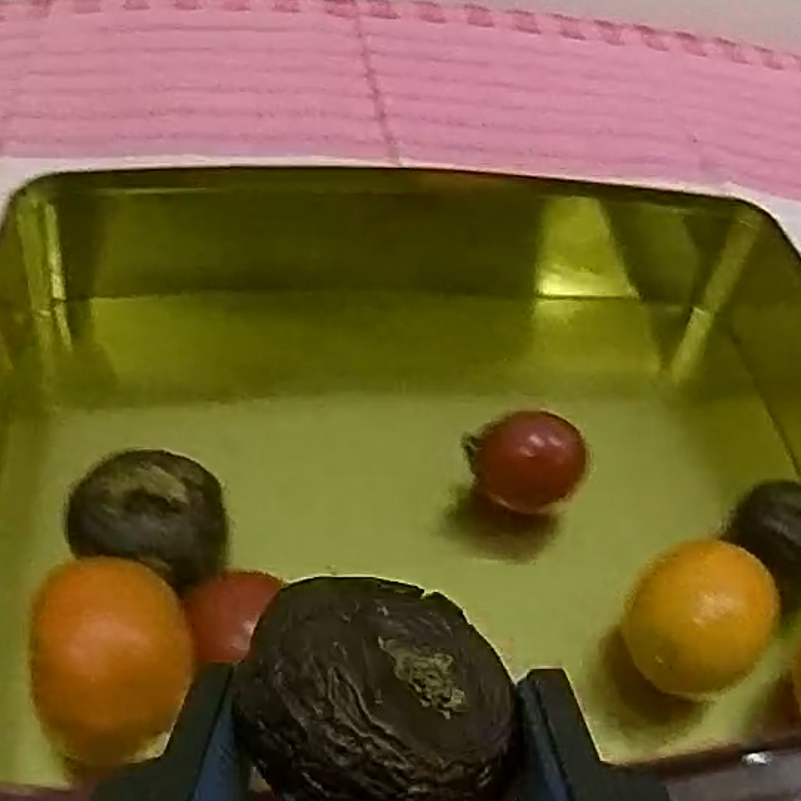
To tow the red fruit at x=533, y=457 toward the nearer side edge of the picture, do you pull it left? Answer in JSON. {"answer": "no"}
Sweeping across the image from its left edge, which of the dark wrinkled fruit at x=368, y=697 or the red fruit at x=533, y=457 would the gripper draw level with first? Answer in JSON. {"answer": "the dark wrinkled fruit"}
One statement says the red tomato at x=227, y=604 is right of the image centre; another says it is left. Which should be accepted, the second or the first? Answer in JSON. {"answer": "the second"}
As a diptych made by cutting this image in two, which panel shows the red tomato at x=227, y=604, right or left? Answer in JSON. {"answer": "left"}
